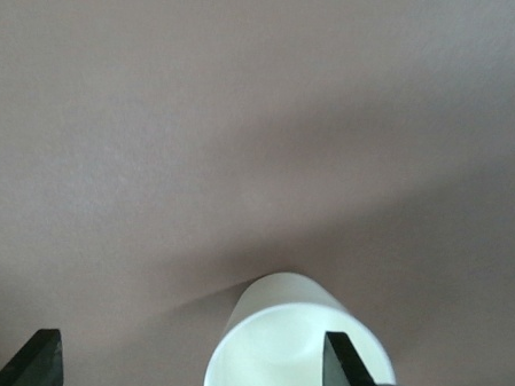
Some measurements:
Prompt: Can you tell me the distance from the gripper's fingers to the white cylindrical cup at (x=266, y=348)?
a. 20.3 centimetres
b. 10.4 centimetres
Response: b.

